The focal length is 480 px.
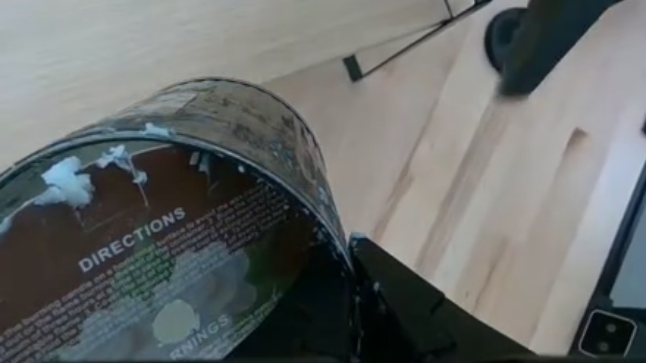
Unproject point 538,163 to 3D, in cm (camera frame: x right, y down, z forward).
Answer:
(20.3, -1.7, 46.0)

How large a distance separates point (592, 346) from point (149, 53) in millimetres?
450

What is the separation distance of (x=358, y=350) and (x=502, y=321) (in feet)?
1.309

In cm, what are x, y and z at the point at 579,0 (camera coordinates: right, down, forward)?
(5.7, -4.1, 10.9)

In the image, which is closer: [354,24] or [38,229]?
[38,229]

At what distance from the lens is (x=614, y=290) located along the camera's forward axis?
0.479 m

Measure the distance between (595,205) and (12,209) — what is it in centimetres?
51.3

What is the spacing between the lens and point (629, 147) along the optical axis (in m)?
0.493

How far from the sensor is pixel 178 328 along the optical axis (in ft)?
0.271

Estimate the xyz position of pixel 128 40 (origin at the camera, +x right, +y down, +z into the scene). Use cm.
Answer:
(-9.3, -6.7, 21.9)

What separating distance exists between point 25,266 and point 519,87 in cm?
11.1

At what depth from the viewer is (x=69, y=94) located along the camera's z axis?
211 millimetres

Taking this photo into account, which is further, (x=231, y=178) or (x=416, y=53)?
(x=416, y=53)

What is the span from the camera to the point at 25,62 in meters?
0.206

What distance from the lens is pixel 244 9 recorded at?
0.775 ft

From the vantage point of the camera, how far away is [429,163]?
0.426 metres

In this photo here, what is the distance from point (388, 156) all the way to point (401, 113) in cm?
4.0

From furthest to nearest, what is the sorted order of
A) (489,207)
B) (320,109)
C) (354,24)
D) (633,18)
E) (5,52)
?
(633,18) > (489,207) > (320,109) > (354,24) > (5,52)

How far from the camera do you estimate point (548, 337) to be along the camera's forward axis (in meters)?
0.457

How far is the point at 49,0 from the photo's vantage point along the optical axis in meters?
0.209

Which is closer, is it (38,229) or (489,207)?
(38,229)

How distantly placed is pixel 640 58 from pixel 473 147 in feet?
0.726

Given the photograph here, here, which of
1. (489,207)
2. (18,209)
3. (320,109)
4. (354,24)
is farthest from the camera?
(489,207)
